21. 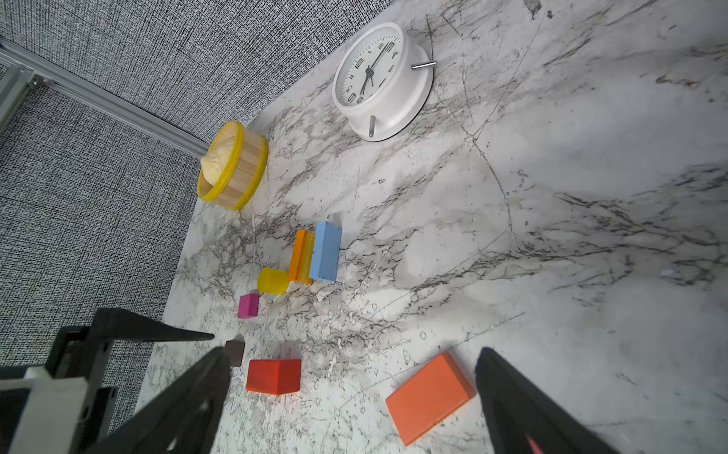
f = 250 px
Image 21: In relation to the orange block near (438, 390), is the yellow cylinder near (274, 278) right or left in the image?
left
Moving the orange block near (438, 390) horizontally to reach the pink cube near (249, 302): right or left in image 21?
left
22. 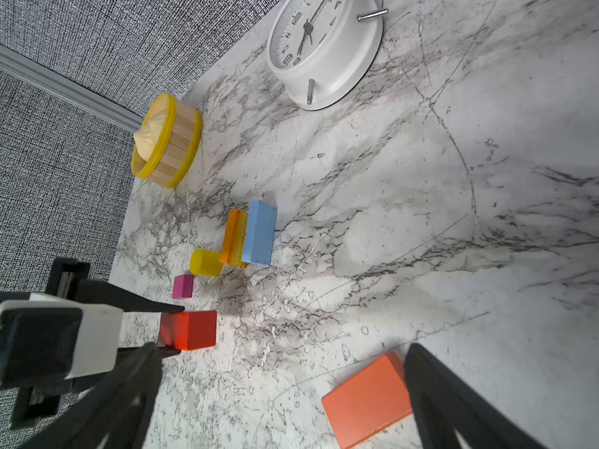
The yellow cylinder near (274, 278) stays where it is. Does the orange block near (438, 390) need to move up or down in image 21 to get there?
up
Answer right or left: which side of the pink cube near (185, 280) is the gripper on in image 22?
right
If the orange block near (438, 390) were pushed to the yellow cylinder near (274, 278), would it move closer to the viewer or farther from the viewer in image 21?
farther
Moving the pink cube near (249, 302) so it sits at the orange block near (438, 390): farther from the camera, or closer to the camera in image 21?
closer
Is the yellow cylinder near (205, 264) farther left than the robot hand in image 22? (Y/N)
Y
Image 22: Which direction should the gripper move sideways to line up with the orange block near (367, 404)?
right
